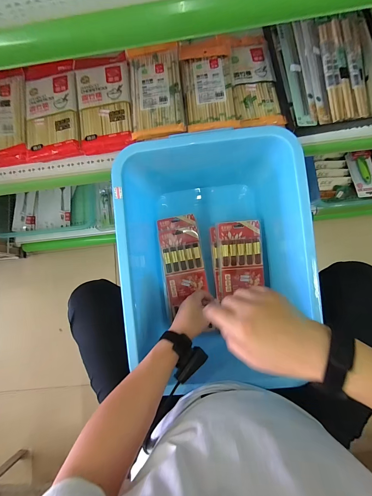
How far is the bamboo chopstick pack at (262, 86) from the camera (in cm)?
54.9
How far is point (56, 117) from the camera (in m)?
0.548
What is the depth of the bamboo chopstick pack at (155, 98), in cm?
54.1
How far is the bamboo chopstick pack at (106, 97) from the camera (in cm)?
55.7
